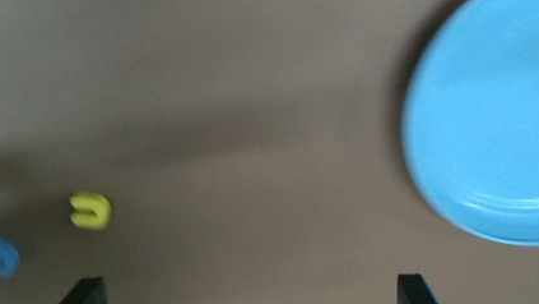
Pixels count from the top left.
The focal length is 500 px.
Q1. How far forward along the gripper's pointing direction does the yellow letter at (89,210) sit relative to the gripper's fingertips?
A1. Approximately 18.7 centimetres.

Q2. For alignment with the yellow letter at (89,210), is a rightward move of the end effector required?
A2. no

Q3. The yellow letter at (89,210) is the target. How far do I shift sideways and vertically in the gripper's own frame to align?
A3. Left 12.8 centimetres, down 3.9 centimetres.

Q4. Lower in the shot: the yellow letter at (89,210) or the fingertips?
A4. The fingertips.

